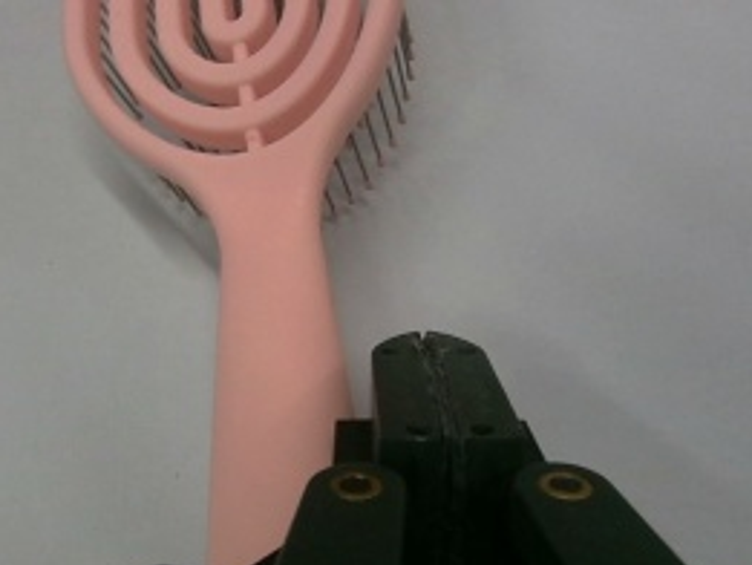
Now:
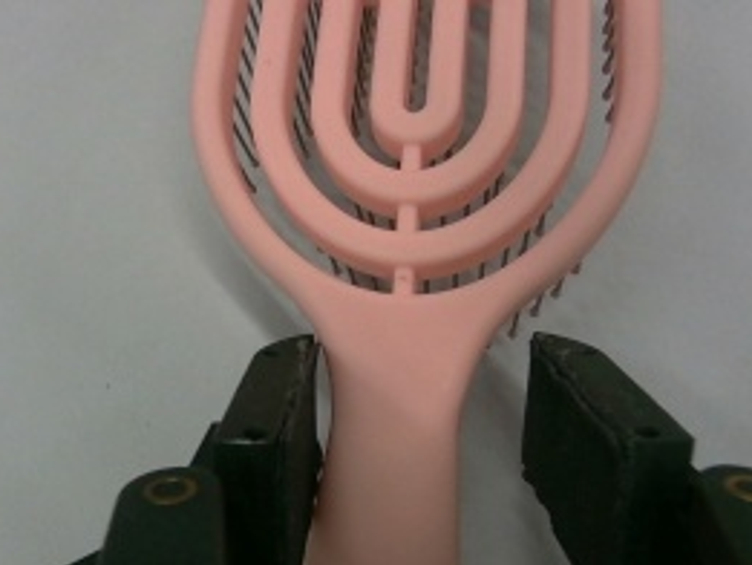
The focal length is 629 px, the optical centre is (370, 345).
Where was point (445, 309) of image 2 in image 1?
[288, 150]
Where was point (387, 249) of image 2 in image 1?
[236, 119]
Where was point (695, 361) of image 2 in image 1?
[522, 220]
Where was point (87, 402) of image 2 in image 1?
[20, 278]
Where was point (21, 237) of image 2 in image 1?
out of view
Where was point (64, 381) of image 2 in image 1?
[3, 265]
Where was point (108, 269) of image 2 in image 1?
[44, 181]
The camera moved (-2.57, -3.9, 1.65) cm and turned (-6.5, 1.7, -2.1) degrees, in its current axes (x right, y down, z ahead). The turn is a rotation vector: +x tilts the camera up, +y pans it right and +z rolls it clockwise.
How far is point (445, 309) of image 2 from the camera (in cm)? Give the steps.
Same point in image 1: (288, 150)
Lens distortion: small
Corrected for the turn = (288, 150) rotated by (6.5, -1.7, 2.1) degrees = (274, 64)
Parallax in y = 64 − 309 = -245 px
Pixels from centre = 64 − 345 = -281 px
Depth = (focal length × move down − pixels from centre × move ahead) ÷ parallax = (629 × (-3.9) − (-281) × 1.65) ÷ (-245) = (-2453.1 − (-463.65)) ÷ (-245) = -1989.45 ÷ (-245) = 8.1 cm
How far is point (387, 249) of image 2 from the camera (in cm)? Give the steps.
Same point in image 1: (236, 119)
Lens distortion: small
Corrected for the turn = (236, 119) rotated by (6.5, -1.7, 2.1) degrees = (219, 27)
Parallax in y = 27 − 249 = -222 px
Pixels from centre = 27 − 345 = -318 px
Depth = (focal length × move down − pixels from centre × move ahead) ÷ parallax = (629 × (-3.9) − (-318) × 1.65) ÷ (-222) = (-2453.1 − (-524.7)) ÷ (-222) = -1928.4 ÷ (-222) = 8.7 cm
